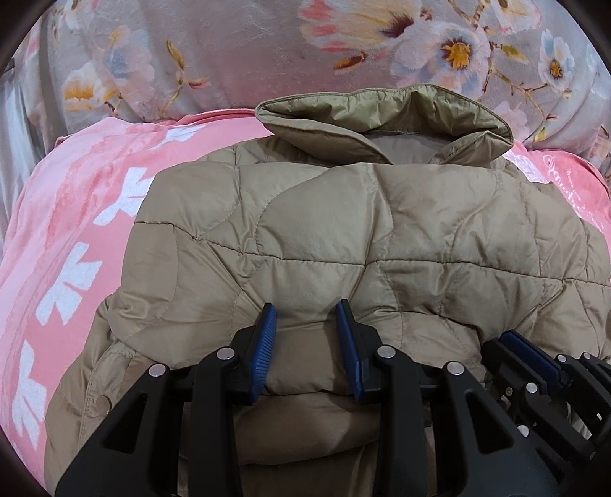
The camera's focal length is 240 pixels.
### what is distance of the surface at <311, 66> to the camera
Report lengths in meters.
About 0.283 meters.

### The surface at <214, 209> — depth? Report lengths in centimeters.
Looks like 15.0 centimeters.

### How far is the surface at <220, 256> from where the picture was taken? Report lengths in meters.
It's roughly 0.134 meters from the lens.

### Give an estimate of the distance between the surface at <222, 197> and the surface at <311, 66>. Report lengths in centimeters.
Best guess: 28.2 centimeters.

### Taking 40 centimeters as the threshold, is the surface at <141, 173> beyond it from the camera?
Nope

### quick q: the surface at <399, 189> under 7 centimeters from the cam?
Nope

